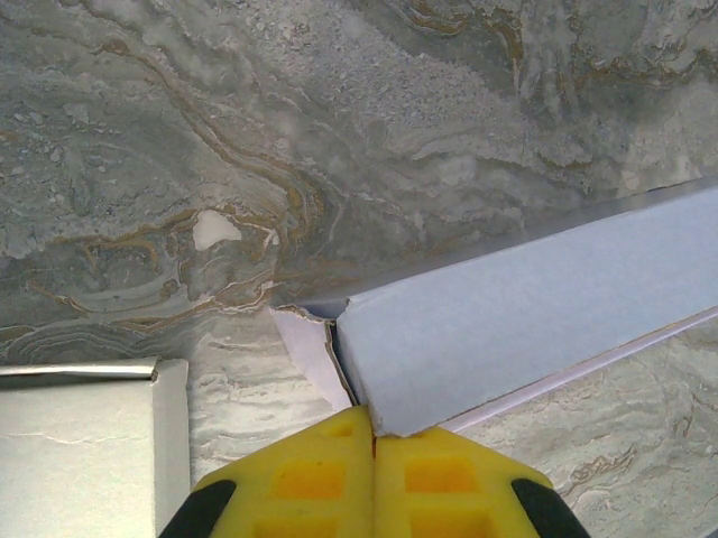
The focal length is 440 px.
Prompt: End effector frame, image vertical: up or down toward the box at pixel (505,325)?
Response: up

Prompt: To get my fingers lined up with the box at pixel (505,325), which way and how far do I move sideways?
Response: 2.8 cm right

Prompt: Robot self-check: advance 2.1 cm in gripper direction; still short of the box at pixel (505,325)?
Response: nope

